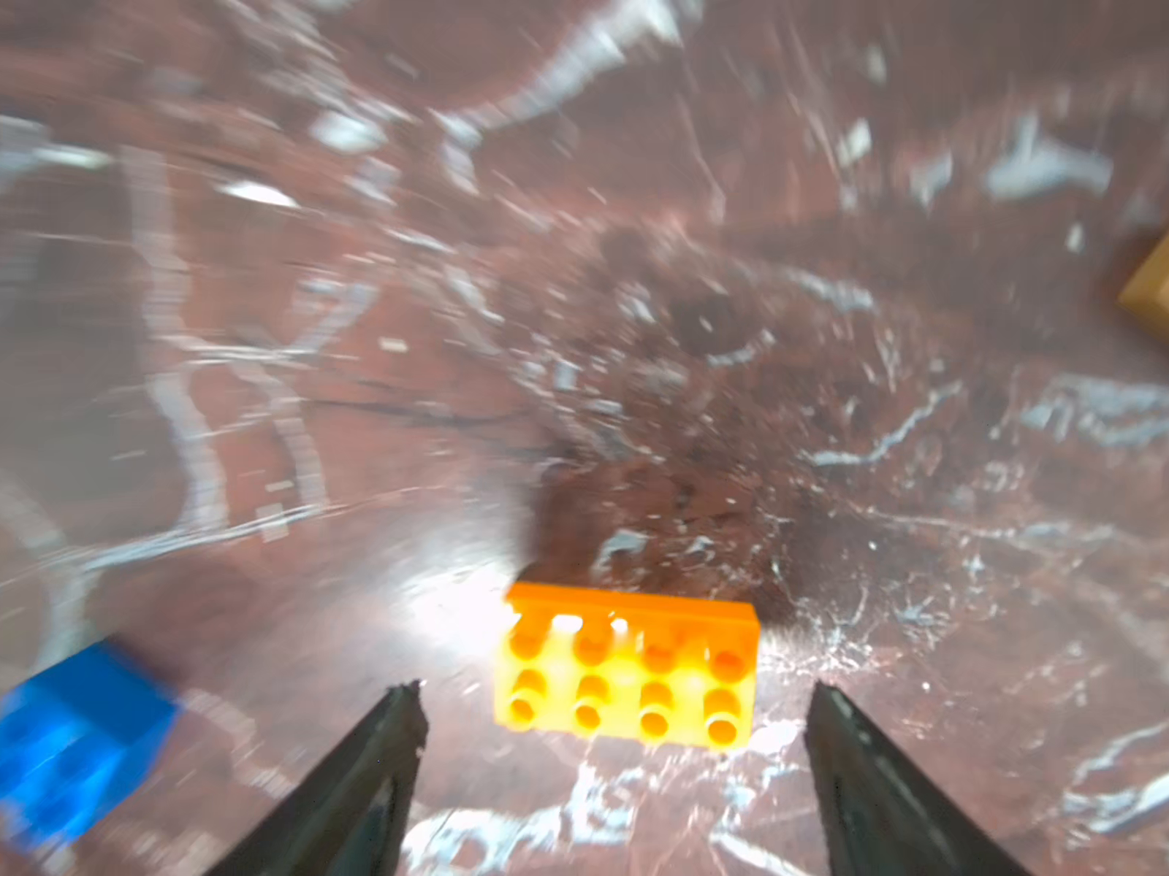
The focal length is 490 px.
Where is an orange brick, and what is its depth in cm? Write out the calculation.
Pixel: (615, 664)
Opposite edges: (500, 654), (754, 679)
Size in pixels = √((754 − 500)² + (679 − 654)²) = 255 px
Real size ≈ 5.9 cm
Distance from the camera = focal length × real size / size in pixels = 490 × 5.9 / 255 = 11.3 cm
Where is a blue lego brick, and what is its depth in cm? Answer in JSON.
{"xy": [69, 746], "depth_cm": 13.0}
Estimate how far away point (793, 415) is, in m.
0.120
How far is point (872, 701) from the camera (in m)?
0.128
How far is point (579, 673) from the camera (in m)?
0.115
